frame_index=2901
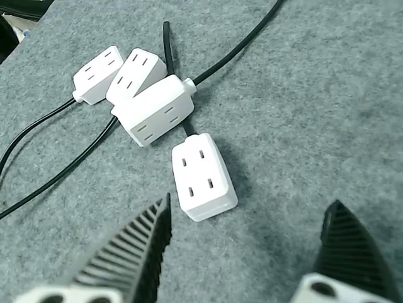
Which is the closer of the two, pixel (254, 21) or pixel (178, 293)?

pixel (178, 293)

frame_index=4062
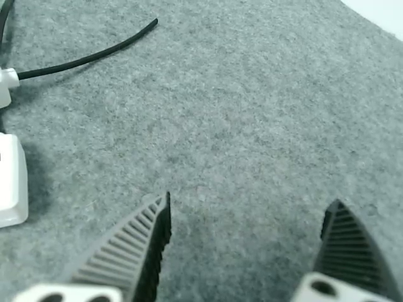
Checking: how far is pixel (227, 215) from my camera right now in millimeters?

164

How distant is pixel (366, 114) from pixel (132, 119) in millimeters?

178

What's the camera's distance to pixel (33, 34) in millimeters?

194

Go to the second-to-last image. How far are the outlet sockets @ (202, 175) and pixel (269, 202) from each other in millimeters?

40

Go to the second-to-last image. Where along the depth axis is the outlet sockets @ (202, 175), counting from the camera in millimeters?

154

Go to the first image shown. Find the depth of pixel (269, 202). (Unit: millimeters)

157

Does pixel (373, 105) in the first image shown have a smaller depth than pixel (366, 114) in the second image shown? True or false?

true

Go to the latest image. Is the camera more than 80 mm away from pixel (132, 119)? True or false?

true

